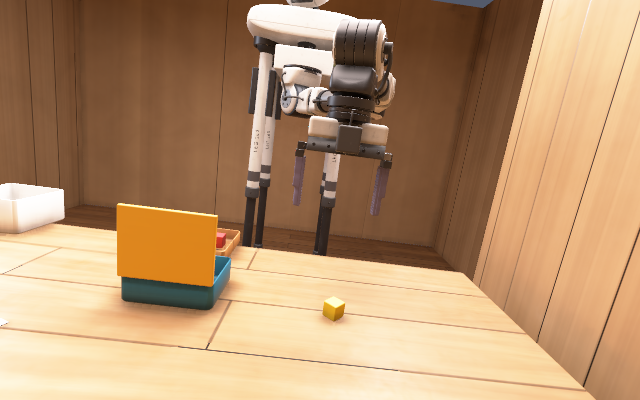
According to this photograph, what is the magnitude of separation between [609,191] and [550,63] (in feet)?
1.175

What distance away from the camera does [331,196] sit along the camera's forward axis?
1.247 m

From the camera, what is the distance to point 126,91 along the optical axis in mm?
3039

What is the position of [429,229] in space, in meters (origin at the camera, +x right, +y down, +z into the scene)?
(1.193, 0.322, 3.363)

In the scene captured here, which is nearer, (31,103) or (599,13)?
(599,13)

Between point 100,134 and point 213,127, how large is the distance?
1147mm

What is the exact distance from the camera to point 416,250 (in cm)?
321.1

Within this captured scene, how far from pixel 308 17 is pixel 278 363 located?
3.368 feet

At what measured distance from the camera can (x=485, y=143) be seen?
2578 millimetres

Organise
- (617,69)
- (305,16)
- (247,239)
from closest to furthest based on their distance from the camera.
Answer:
(617,69)
(305,16)
(247,239)

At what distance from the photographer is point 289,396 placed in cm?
34.1

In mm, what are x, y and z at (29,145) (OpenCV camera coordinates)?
(-2412, -452, 2562)

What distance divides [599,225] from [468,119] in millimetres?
2661

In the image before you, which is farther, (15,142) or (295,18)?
(15,142)

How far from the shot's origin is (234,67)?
3003mm

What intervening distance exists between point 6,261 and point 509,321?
900 millimetres

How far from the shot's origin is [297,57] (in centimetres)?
104.4

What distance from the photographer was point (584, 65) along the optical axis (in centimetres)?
63.0

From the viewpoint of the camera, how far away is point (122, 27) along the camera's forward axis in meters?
2.920

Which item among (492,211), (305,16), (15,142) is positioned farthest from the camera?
(15,142)

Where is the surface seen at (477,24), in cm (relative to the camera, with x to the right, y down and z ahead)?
(150.2, -167.4, 294.3)

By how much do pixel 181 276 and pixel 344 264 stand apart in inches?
14.69

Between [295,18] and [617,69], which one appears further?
[295,18]
